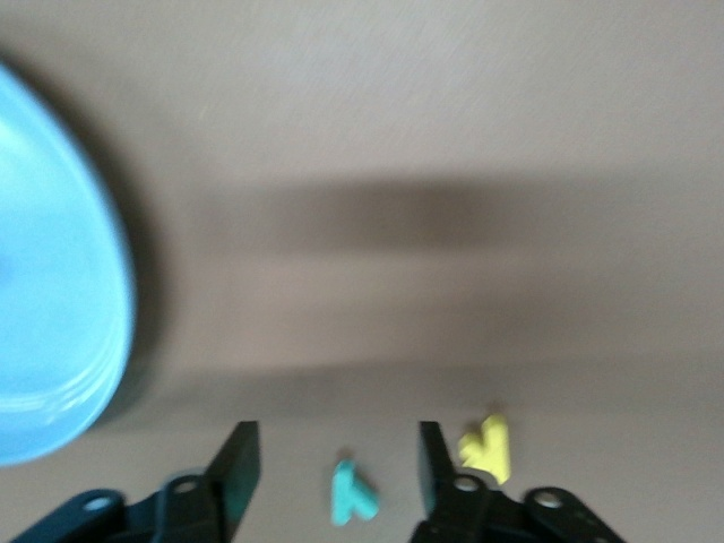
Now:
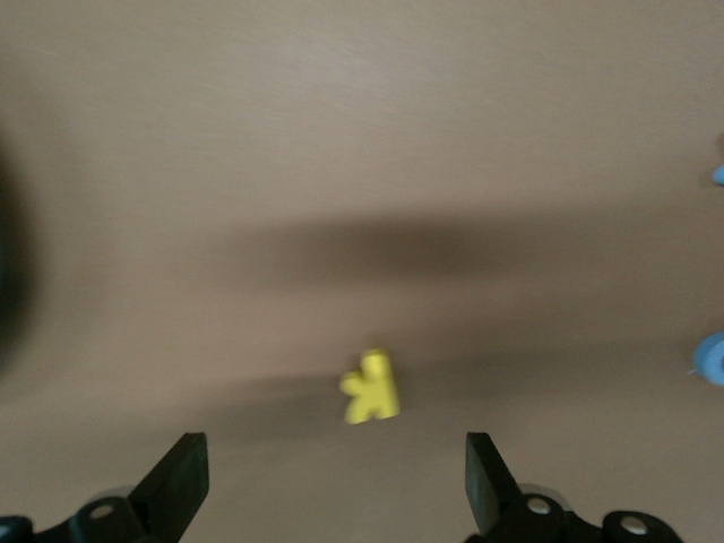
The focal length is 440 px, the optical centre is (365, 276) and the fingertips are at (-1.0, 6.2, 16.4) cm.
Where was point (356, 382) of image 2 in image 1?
[475, 446]
